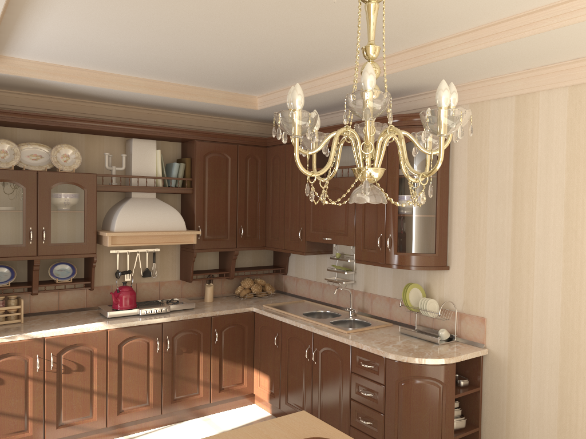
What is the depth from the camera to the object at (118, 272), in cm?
417.0
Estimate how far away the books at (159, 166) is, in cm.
424.1
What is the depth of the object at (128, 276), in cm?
422.1
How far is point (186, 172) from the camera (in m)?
4.353
